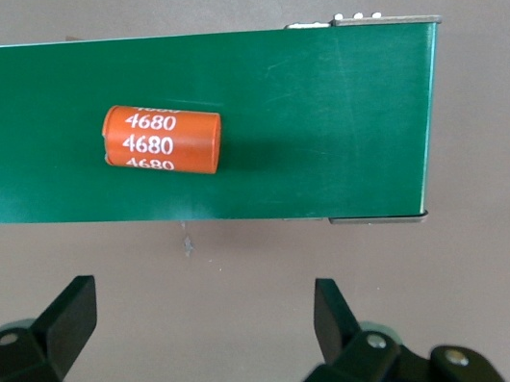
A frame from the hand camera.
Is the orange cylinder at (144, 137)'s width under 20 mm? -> No
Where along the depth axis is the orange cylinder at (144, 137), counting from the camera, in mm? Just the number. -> 255
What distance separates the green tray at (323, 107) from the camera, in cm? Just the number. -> 28.6
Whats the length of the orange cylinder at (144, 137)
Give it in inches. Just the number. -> 3.3
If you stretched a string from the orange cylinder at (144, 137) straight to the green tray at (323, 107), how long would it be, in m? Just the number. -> 0.136
